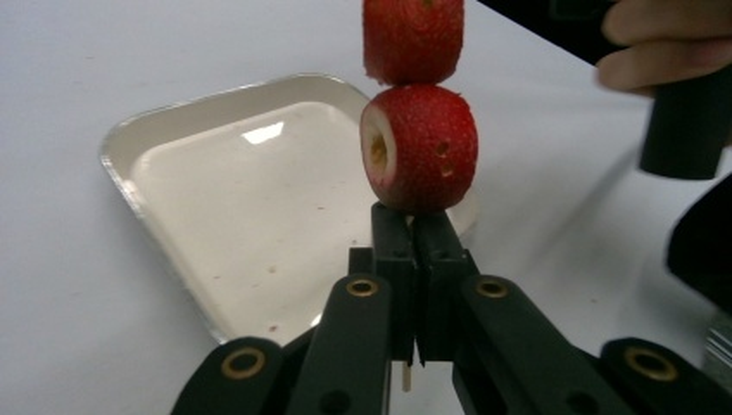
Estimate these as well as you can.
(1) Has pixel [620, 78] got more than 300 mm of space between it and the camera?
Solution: no
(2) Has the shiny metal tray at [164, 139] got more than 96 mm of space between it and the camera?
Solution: yes
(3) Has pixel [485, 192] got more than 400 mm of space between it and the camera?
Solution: no
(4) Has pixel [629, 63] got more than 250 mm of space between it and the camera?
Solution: no
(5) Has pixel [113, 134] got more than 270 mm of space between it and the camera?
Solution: no
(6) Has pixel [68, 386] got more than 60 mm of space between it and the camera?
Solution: yes
